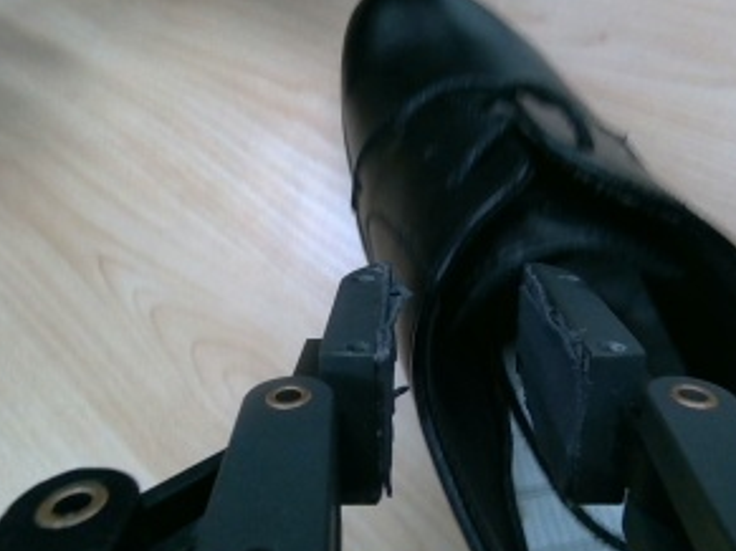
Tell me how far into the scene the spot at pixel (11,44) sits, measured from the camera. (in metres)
Close to 0.387 metres.
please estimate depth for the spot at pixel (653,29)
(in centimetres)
It's about 24.6 centimetres away.
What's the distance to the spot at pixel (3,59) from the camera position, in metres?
Close to 0.381 metres.
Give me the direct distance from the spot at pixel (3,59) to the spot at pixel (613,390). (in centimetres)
approx 44.0 centimetres
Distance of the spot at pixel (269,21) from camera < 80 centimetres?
yes
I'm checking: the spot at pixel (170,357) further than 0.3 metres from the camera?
no
